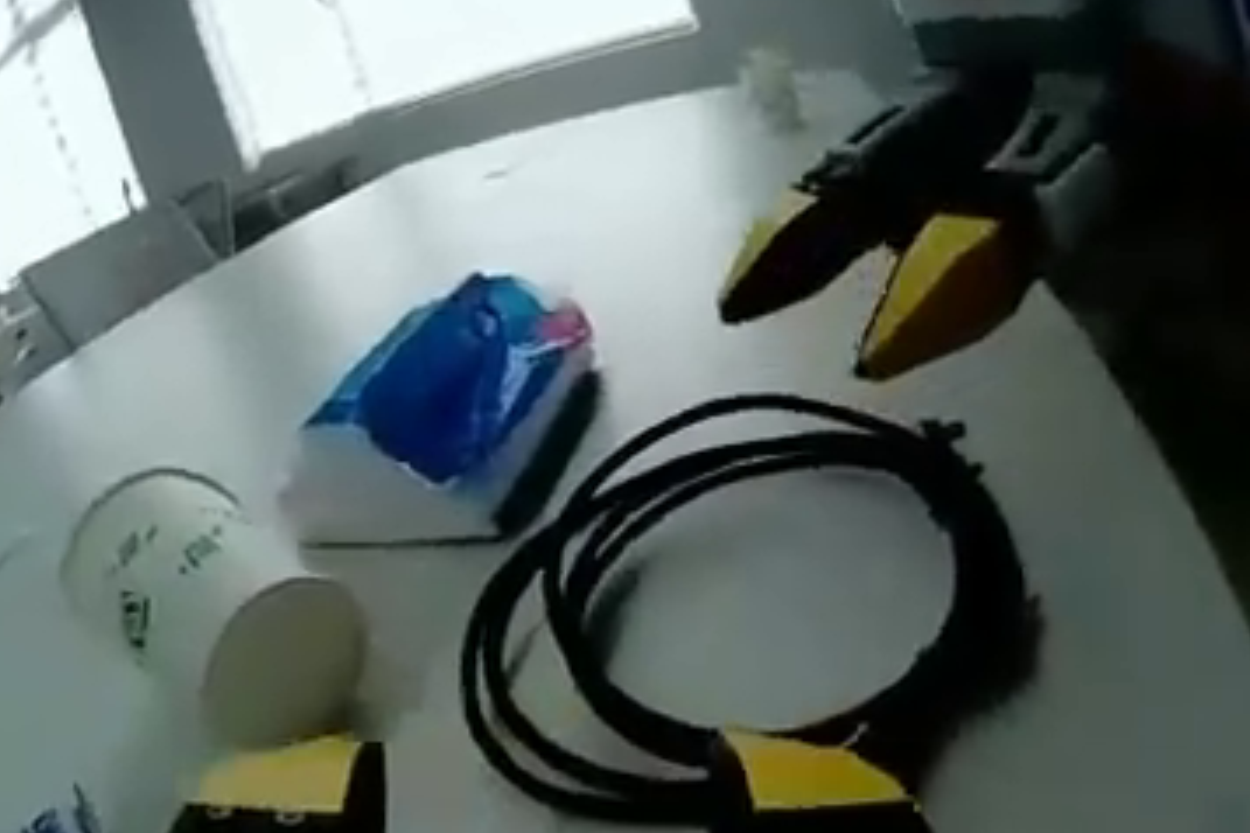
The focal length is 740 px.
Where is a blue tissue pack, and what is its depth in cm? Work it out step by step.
Position in the image: (456, 372)
Edge pixels: (369, 351), (530, 512)
Span in the image = √((530 − 369)² + (512 − 351)²) = 228 px
Real span ≈ 8.5 cm
Distance from the camera = focal length × real span ÷ span in the image = 740 × 8.5 ÷ 228 = 27.6 cm
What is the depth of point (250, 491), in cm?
34.3
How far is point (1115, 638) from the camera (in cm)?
13.5
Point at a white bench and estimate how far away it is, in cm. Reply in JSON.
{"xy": [1139, 663], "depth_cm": 12.6}
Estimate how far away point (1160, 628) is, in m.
0.130
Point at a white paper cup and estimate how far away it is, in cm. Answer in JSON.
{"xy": [204, 596], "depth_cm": 16.7}
